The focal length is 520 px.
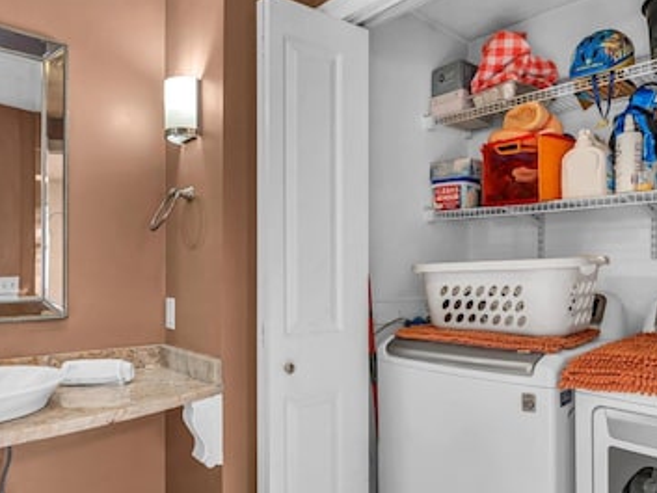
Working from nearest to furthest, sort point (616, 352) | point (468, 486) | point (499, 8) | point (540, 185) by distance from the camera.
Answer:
1. point (616, 352)
2. point (468, 486)
3. point (540, 185)
4. point (499, 8)

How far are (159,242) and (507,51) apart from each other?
1.62 meters

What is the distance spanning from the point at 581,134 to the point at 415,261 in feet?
2.90

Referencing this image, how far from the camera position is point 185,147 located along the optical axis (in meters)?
2.11

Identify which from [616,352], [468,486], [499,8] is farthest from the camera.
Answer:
[499,8]

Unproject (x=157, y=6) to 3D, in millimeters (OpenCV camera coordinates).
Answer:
(-689, -984, 2287)

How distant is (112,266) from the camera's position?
2.14 m

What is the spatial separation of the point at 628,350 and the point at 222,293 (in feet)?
4.23

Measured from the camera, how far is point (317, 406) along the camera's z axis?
5.93 ft

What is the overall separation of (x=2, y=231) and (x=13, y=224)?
42 millimetres

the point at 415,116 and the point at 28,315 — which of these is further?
the point at 415,116

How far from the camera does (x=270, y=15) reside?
175cm

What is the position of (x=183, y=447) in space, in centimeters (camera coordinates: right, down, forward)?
(-55, 78, 205)

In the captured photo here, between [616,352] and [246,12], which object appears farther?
[246,12]

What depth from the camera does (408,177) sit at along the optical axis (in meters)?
2.34

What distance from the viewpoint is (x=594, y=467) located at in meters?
1.34

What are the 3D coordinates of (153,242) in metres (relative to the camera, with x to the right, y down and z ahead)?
(-0.70, -0.01, 2.23)

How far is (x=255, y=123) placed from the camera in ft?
6.34

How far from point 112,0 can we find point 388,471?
2.10m

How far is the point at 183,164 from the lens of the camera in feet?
6.93

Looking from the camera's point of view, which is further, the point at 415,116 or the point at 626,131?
the point at 415,116

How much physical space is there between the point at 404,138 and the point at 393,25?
496 mm

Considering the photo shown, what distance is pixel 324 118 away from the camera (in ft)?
6.12
